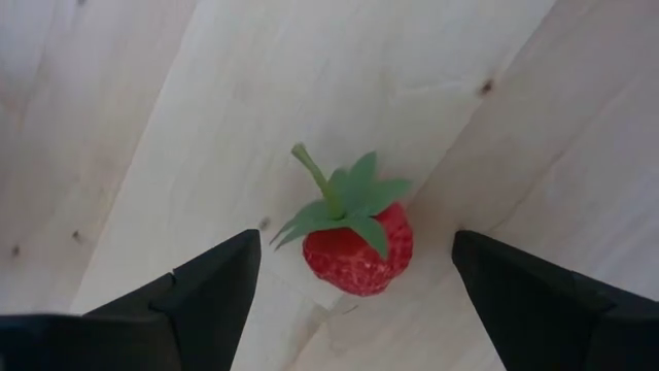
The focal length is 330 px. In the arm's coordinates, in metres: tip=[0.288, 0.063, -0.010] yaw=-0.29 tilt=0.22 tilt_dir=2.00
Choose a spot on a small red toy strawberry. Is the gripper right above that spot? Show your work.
Small red toy strawberry: at (357, 244)
Where the gripper would land: (362, 246)
Error right in the image ≈ 0.000 m
Error up in the image ≈ 0.006 m
Image right, in the arm's axes = (cos(yaw), sin(yaw)) = (cos(-0.29), sin(-0.29)) = (0.958, -0.286)
Image up, in the arm's axes = (-sin(yaw), cos(yaw)) = (0.286, 0.958)
Move = error right · image right + error up · image up = 0.000 · (0.958, -0.286) + 0.006 · (0.286, 0.958) = (0.002, 0.006) m
Goal = tip + move = (0.288, 0.063) + (0.002, 0.006) = (0.290, 0.069) m
Length of the move = √(0.002² + 0.006²) = 0.006 m
Lined up (within 0.02 m)? 0.006 < 0.02, so yes
